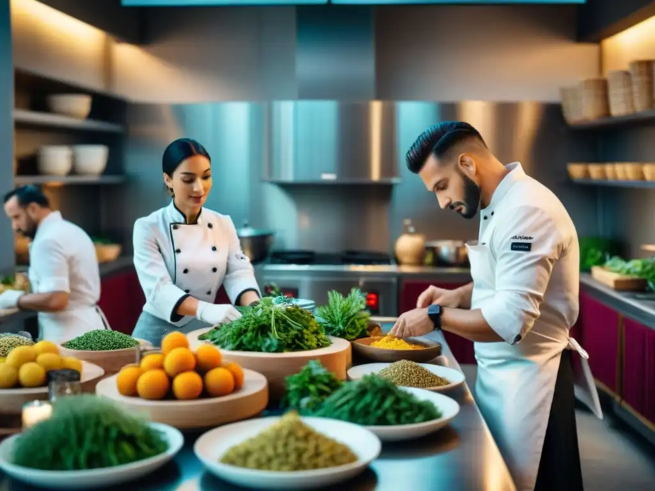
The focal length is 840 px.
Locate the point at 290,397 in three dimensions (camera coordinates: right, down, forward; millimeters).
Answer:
(-89, 369, 2021)

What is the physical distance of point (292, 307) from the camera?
2412mm

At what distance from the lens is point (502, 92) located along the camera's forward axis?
273 inches

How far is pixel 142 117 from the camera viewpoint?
6566 millimetres

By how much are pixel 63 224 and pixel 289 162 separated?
92.2 inches

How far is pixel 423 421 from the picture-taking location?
1.93 m

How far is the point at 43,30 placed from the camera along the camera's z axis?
568cm

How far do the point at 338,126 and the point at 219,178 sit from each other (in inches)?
43.5

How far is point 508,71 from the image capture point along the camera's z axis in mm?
6887

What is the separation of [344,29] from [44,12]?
7.11 feet

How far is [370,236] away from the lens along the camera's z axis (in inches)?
271

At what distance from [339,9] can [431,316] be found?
4.28m

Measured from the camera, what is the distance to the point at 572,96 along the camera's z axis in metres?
6.09

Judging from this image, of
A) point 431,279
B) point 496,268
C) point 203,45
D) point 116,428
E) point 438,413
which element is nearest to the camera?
point 116,428

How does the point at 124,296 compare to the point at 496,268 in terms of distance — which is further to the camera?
the point at 124,296

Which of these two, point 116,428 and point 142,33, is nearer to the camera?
point 116,428

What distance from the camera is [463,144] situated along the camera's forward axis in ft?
8.85

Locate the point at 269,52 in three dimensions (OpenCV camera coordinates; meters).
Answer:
(-0.48, -1.61, 6.99)

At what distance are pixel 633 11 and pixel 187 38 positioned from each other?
3555 mm

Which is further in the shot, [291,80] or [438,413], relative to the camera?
[291,80]

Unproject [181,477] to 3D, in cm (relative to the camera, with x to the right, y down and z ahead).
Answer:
(-29, 47, 169)

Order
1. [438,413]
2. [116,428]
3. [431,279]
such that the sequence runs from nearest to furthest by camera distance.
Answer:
[116,428] < [438,413] < [431,279]

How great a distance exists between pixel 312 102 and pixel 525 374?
3.93 m
